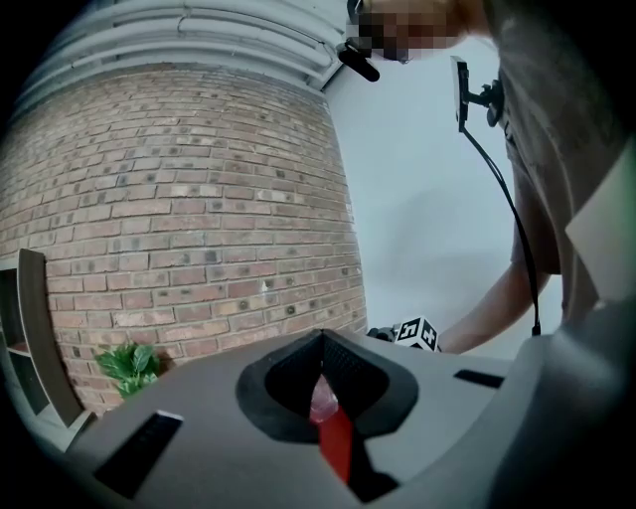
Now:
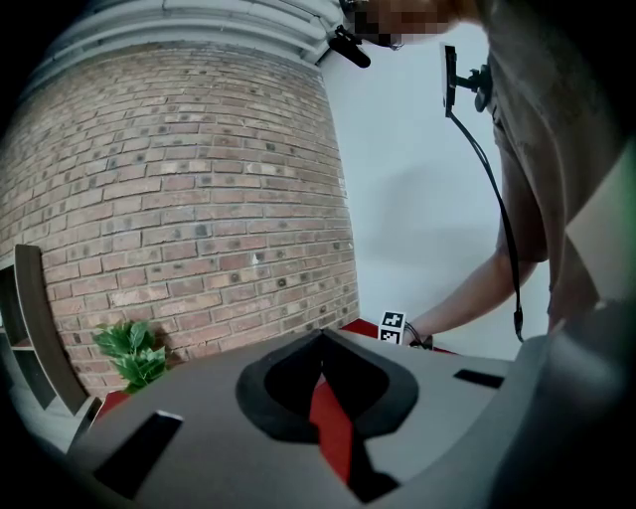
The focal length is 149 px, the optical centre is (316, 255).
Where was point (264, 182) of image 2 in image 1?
[275, 209]
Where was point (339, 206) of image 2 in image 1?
[347, 231]
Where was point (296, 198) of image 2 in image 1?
[306, 225]
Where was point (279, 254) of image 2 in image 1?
[289, 281]
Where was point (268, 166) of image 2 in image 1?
[278, 193]
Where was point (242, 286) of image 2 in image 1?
[251, 314]
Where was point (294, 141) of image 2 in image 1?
[303, 168]
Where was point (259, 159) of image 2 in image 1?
[270, 186]
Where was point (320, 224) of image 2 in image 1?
[329, 250]
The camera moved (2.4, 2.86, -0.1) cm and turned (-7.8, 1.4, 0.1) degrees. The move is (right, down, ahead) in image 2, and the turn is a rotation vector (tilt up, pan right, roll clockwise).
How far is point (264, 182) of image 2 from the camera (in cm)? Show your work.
Match in image 1: (275, 209)
Lens distortion: too large to triangulate
Depth by eye ≈ 55.5 cm
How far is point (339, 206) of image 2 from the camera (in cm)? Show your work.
Match in image 1: (347, 231)
Lens distortion: small
Corrected for the turn = (347, 231) rotated by (7.8, -1.4, -0.1) degrees = (344, 210)
Shift in x = 344 - 339 = 5 px, too small to triangulate
Depth by eye ≈ 78.2 cm
